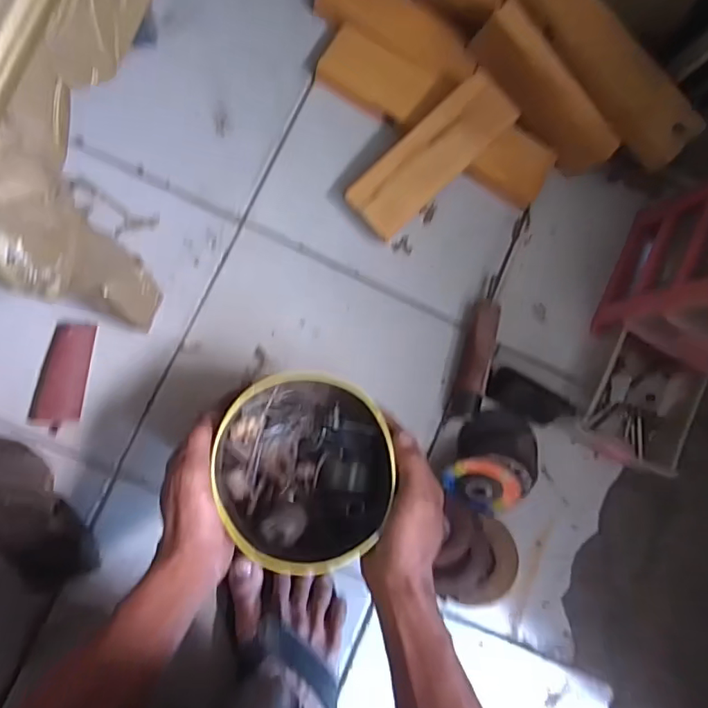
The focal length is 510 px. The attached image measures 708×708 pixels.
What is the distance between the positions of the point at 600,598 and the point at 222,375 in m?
0.500

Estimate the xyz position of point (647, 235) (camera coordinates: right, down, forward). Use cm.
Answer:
(35.5, -14.4, 62.1)

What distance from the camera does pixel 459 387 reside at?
577mm

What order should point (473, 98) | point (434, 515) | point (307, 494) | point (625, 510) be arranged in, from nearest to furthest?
point (434, 515) < point (307, 494) < point (473, 98) < point (625, 510)

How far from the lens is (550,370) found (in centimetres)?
59.5

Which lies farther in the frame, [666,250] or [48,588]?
[666,250]

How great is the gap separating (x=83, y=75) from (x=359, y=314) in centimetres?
35.4

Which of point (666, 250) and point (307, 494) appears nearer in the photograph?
point (307, 494)

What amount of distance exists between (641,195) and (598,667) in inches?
22.20

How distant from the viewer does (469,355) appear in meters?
0.575

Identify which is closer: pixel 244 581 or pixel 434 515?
pixel 434 515

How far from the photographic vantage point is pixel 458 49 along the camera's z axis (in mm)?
584

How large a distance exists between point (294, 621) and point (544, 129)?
593 millimetres

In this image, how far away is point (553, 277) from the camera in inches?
24.33

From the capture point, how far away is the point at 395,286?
0.582 m

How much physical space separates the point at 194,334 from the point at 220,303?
0.044 metres

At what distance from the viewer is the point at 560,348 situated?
1.980 ft

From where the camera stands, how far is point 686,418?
589 mm

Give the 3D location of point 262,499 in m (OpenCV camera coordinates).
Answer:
(-0.087, 0.138, 0.485)

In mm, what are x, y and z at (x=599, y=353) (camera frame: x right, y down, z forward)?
(282, -1, 593)

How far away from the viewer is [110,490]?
0.524m

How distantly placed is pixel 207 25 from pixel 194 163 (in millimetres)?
175

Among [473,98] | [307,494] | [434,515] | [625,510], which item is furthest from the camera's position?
[625,510]
